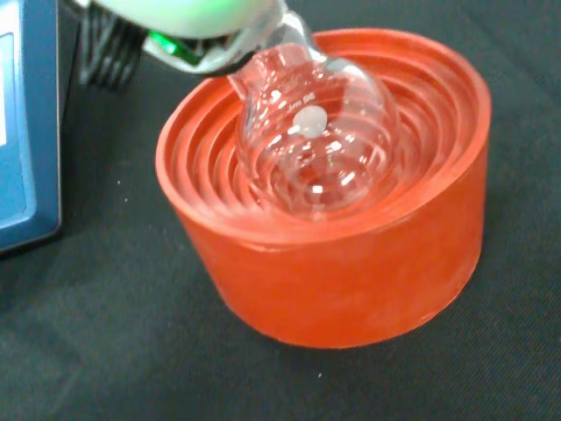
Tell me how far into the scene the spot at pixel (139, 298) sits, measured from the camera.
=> Depth: 18.3 cm.
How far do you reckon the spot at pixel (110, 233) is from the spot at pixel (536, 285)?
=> Around 15.0 cm.
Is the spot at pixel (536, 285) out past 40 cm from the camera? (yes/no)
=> no
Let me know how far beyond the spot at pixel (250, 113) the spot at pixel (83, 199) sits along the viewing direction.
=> Close to 7.4 cm.
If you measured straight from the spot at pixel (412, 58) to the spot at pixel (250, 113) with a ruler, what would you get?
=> approx 5.5 cm
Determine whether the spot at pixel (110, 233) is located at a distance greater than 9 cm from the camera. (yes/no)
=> yes
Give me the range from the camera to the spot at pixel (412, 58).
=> About 16.7 cm.
